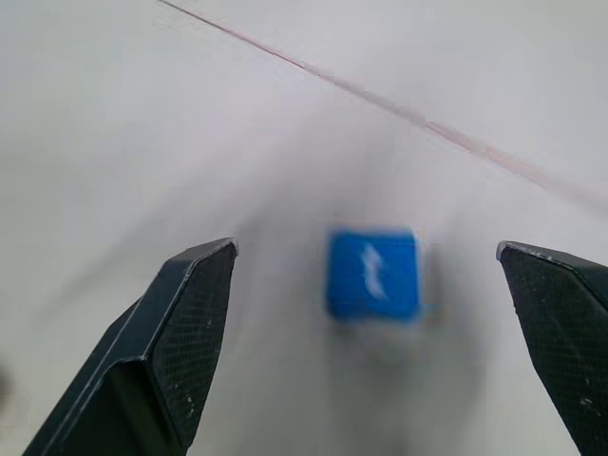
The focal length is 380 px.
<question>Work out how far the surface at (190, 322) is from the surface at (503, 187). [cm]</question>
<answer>13.1 cm.</answer>
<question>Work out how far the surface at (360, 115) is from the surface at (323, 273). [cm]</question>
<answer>8.3 cm.</answer>
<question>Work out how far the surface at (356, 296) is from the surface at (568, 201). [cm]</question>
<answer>9.5 cm.</answer>
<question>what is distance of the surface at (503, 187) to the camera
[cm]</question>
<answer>14.7 cm.</answer>
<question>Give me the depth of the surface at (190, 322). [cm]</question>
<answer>7.0 cm.</answer>
